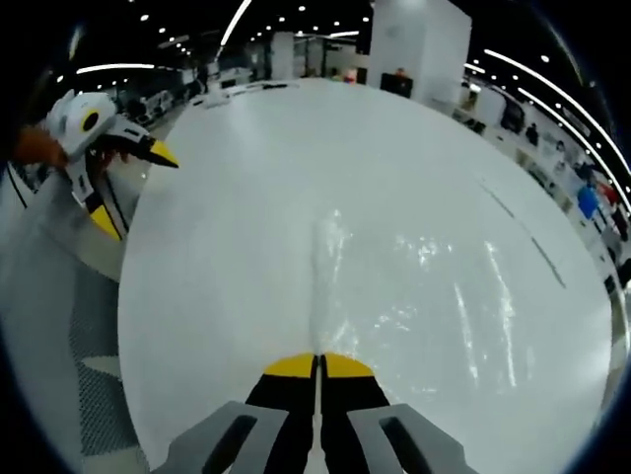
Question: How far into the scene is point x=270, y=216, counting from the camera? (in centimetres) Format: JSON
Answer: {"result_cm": 20.0}

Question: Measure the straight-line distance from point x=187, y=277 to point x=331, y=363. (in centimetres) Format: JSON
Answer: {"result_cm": 13.6}

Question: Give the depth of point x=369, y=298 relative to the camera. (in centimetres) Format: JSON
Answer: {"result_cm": 14.8}

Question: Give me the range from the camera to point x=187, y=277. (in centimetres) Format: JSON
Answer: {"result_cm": 15.1}

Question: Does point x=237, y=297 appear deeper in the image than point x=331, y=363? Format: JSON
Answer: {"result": true}

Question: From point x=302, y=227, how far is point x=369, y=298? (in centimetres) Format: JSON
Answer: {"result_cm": 8.8}

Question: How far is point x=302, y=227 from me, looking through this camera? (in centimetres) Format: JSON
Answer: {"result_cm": 19.2}

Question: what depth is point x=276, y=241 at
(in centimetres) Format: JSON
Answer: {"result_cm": 18.1}

